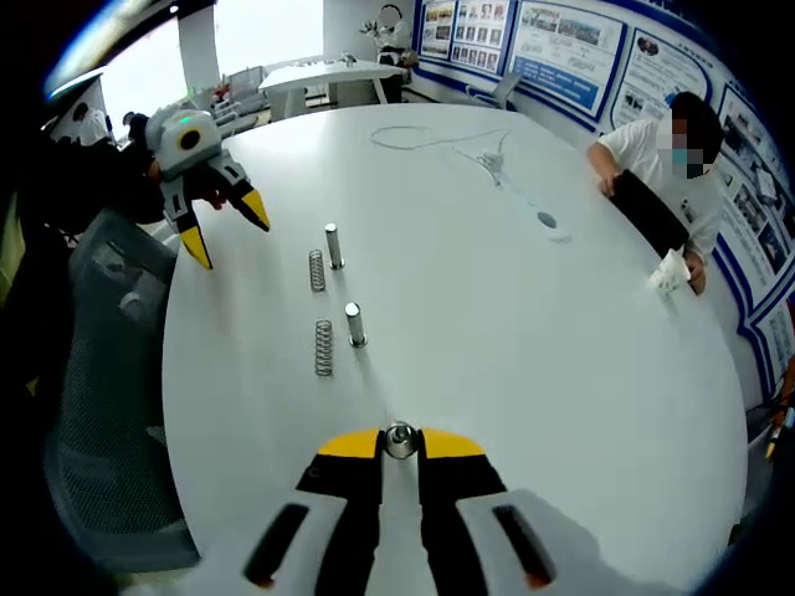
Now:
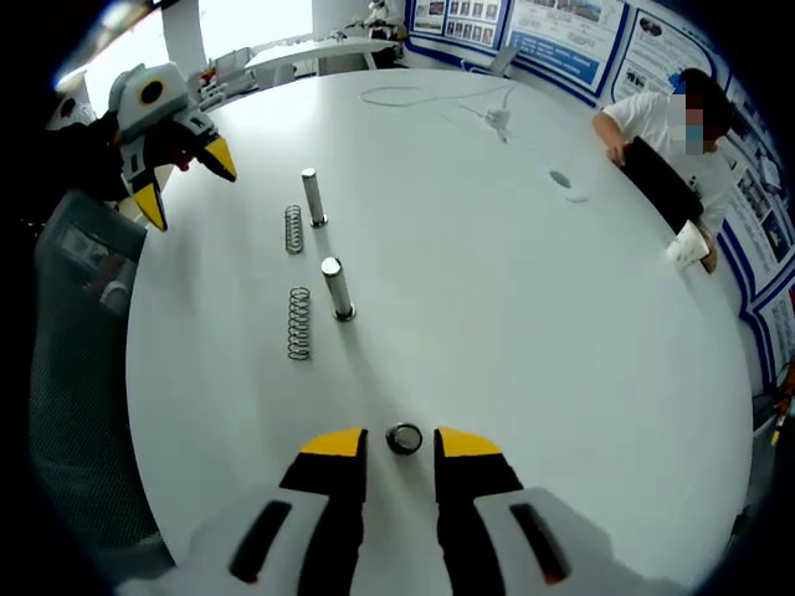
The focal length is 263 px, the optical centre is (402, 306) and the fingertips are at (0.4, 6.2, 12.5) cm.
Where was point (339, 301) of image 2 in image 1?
[357, 333]
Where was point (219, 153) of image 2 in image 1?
[254, 206]
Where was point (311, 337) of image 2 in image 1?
[332, 359]
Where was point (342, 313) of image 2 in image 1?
[357, 341]
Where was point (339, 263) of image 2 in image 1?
[358, 307]
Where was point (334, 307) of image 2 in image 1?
[351, 336]
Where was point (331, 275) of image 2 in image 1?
[351, 315]
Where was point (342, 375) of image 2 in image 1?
[358, 389]
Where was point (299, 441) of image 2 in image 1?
[319, 442]
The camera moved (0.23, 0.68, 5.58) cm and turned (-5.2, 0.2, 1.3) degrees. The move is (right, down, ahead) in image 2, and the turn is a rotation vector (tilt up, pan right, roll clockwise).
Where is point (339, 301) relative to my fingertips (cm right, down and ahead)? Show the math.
In image 1: (357, 333)
Lens distortion: small
Without the rotation = (357, 333) rotated by (5.2, -0.2, -1.3) degrees = (357, 310)
Parallax in x = 357 − 339 = 18 px
Pixels from centre = 357 − 402 = -45 px
Depth = (focal length × move right − pixels from centre × move ahead) / parallax = (263 × 0.23 − (-45) × 5.58) / 18 = (60.49 − (-251.1)) / 18 = 311.59 / 18 = 17.3 cm
Right of the camera = (x − centre x) × depth / focal length = (339 − 402) × 17.3 / 263 = -4.1 cm
Down from the camera = (y − centre y) × depth / focal length = (301 − 306) × 17.3 / 263 = -0.3 cm
From the fingertips = (right, down, depth) − fingertips = (-4.1, -0.3, 17.3) − (0.4, 6.2, 12.5) = (-4.5, -6.5, 4.8) cm
Between the fingers? no
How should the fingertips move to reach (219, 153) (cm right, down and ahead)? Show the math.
In image 1: (254, 206)
Lens distortion: too large to triangulate
Depth ≈ 14.8 cm
Right of the camera ≈ -15.0 cm
Down from the camera ≈ -12.6 cm
From the fingertips = (right, down, depth) − fingertips = (-15.0, -12.6, 14.8) − (0.4, 6.2, 12.5) = (-15.4, -18.8, 2.3) cm
Between the fingers? no
